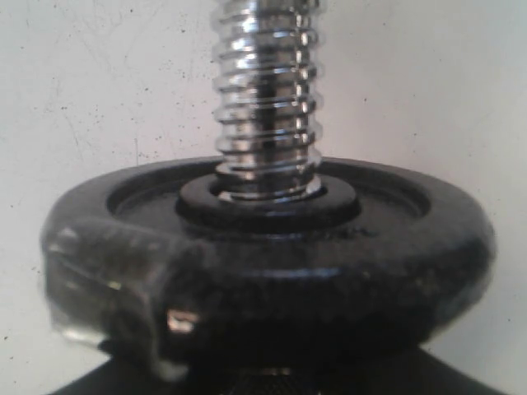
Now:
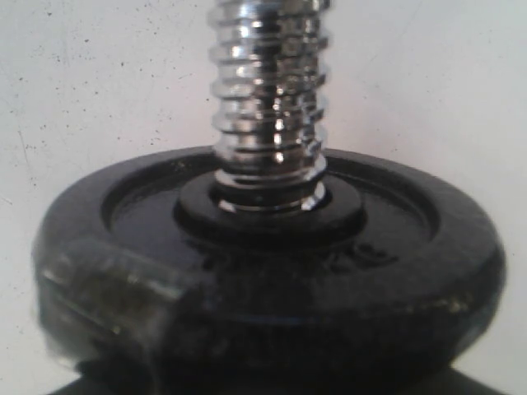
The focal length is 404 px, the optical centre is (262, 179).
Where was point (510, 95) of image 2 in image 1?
out of view
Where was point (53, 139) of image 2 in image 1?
[165, 151]
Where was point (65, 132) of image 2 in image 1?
[177, 146]
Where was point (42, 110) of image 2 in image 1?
[160, 122]
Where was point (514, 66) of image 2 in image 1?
out of view
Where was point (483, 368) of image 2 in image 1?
out of view
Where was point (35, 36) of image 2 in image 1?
[167, 51]
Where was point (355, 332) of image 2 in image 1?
on the gripper
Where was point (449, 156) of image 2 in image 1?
out of view
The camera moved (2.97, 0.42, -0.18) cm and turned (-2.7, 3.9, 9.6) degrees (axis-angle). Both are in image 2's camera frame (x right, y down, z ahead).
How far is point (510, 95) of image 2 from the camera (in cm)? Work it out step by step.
Same point in image 1: out of view, so can't triangulate
Depth by eye: about 21.7 cm
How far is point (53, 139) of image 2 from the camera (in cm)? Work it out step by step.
Same point in image 1: (165, 151)
Lens distortion: small
With the camera's turn undone = (165, 151) rotated by (2.7, -3.9, -9.6) degrees = (130, 150)
Shift in x = 130 - 53 = 77 px
Pixels from centre = 130 - 262 = -132 px
Depth = (focal length * move right - pixels from centre * move ahead) / shift = (404 * 2.97 - (-132) * (-0.18)) / 77 = (1199.88 - 23.76) / 77 = 1176.12 / 77 = 15.3 cm
